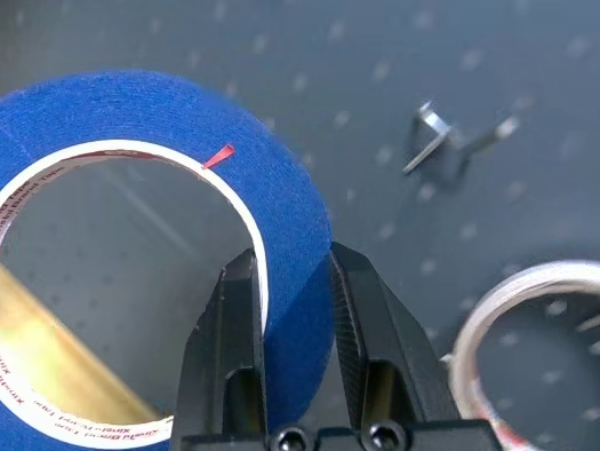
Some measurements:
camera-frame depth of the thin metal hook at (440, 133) Roughly 0.226 m
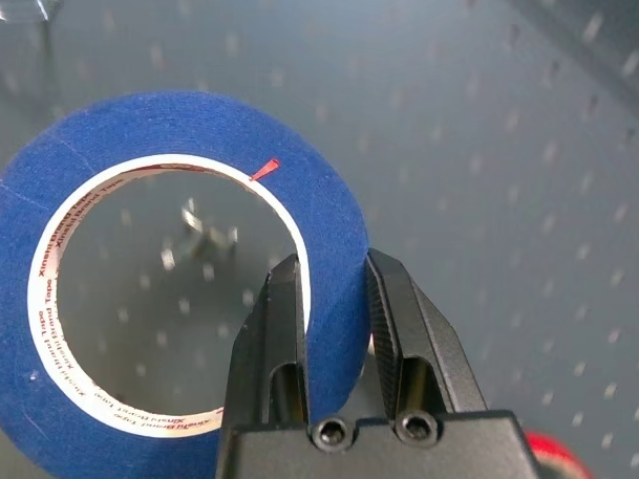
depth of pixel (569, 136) Roughly 0.234 m
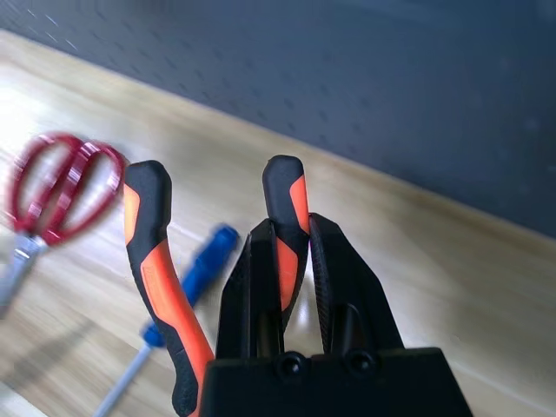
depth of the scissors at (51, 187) Roughly 0.264 m
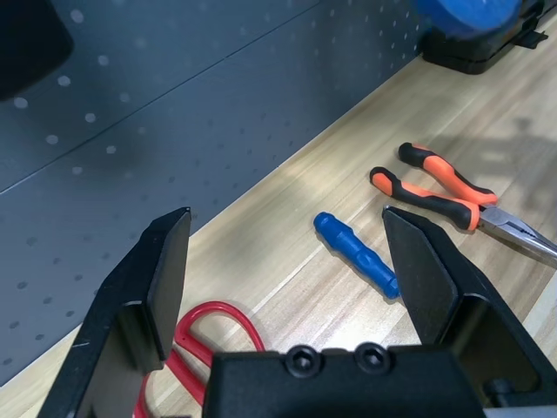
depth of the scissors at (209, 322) Roughly 0.263 m
